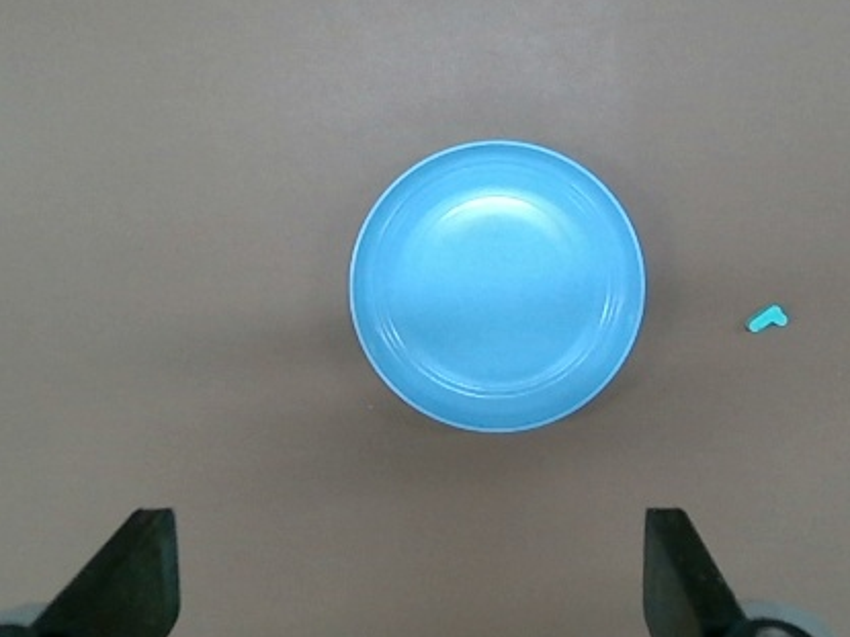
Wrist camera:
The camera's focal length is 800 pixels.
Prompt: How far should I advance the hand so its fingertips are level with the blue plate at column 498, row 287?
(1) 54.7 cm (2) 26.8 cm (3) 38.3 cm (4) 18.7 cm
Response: 3

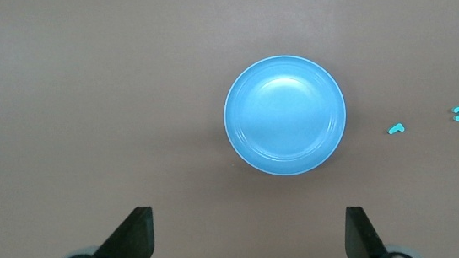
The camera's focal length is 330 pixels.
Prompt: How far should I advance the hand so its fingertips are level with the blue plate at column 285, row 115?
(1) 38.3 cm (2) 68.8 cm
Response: 1

